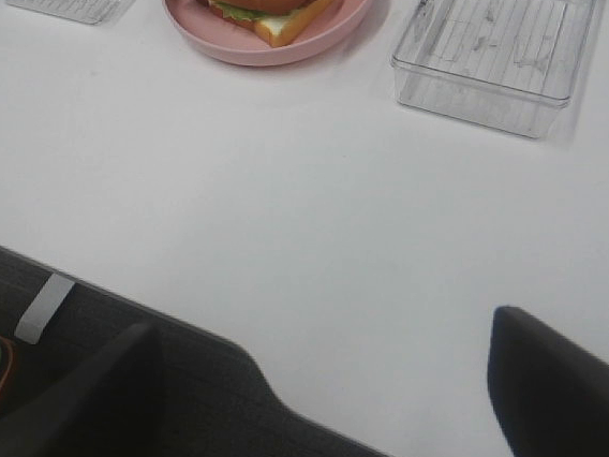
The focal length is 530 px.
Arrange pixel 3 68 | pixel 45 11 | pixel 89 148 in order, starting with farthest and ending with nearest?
pixel 45 11, pixel 3 68, pixel 89 148

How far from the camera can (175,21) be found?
18.65 inches

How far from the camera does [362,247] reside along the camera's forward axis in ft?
1.263

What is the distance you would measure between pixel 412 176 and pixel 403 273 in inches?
3.25

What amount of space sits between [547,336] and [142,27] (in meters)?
0.516

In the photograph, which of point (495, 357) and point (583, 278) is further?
point (583, 278)

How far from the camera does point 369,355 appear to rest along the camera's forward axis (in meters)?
0.347

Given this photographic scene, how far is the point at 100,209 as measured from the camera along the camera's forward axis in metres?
0.421

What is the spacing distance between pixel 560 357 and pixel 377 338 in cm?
26.3

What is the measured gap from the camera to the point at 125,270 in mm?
393

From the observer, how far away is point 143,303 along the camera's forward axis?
38.1cm

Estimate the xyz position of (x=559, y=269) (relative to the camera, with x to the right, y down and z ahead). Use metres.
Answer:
(0.173, 0.028, 0.364)

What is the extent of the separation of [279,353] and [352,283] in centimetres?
6.8

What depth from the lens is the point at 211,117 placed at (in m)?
0.458

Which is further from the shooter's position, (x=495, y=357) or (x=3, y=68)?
(x=3, y=68)

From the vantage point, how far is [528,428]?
0.338 ft

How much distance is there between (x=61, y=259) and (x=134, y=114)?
141 millimetres

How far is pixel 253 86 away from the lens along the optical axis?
18.60 inches

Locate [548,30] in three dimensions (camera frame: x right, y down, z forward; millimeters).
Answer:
(219, -178, 476)

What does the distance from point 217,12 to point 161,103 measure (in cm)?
10.7

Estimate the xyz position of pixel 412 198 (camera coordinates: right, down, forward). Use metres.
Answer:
(0.081, -0.022, 0.402)

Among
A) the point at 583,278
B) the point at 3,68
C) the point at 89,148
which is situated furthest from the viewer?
the point at 3,68

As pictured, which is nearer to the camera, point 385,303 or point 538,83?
point 385,303
